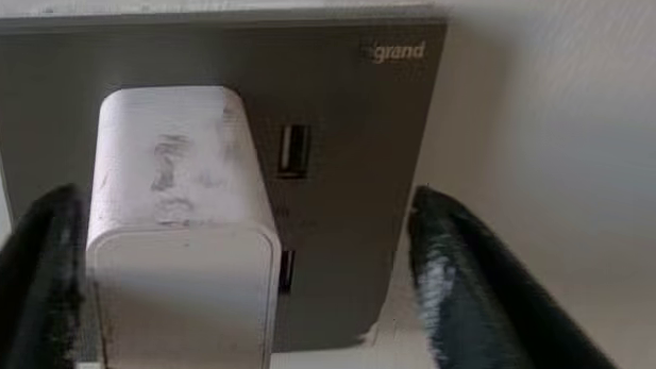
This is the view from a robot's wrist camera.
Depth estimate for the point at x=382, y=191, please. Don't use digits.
sixteen centimetres
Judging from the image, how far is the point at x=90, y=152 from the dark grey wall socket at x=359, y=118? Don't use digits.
six centimetres
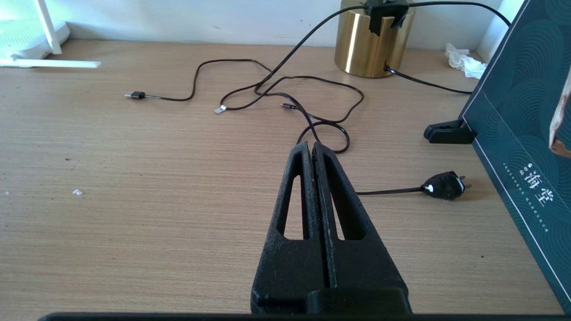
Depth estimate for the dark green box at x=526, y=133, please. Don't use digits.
thirty-two centimetres
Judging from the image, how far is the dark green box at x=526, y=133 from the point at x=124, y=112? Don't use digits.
fifty-four centimetres
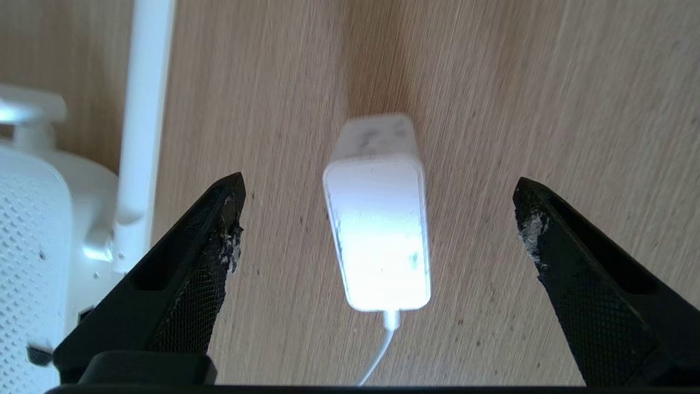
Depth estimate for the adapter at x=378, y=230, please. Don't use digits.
eleven centimetres
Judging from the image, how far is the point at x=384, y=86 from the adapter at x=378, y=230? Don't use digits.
seven centimetres
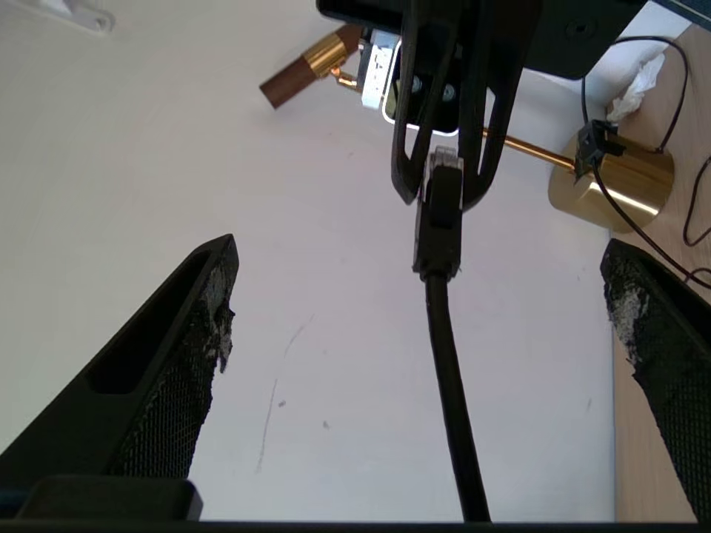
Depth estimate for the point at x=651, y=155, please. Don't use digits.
fifty-nine centimetres
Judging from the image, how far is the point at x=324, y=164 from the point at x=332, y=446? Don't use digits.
thirty-five centimetres
